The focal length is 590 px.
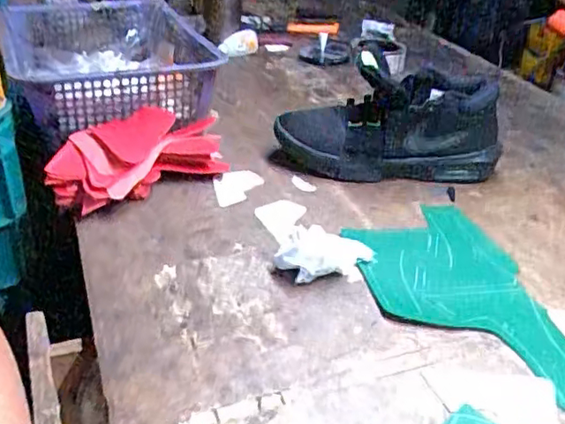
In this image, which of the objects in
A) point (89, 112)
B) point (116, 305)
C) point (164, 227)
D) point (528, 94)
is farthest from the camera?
point (528, 94)

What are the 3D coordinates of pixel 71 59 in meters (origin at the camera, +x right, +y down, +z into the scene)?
(-0.321, -0.231, 0.896)

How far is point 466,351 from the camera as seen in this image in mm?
505

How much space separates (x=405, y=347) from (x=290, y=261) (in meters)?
0.136

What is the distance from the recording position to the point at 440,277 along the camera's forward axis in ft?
2.003

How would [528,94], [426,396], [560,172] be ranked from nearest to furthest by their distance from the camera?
[426,396], [560,172], [528,94]

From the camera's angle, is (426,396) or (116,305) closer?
(426,396)

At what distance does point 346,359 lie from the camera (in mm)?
492

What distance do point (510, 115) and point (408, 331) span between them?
2.240ft

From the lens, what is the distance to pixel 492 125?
2.388 feet

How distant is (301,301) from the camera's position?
1.814 feet

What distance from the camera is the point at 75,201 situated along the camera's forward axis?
0.633 m

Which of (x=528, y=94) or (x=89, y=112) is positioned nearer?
(x=89, y=112)

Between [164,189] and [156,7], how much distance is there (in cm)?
37.9

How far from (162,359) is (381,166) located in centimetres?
41.6

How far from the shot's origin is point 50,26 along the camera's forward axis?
91.5 centimetres

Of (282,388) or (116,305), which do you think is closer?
(282,388)

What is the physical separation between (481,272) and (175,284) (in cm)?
31.1

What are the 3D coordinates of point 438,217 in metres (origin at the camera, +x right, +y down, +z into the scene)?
(0.183, 0.007, 0.693)

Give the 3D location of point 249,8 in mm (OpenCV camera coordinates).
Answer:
(-73, -449, 1300)

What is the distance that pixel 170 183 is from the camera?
2.333 feet

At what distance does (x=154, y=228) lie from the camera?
64.6 centimetres

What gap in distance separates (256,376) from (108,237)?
0.825 ft
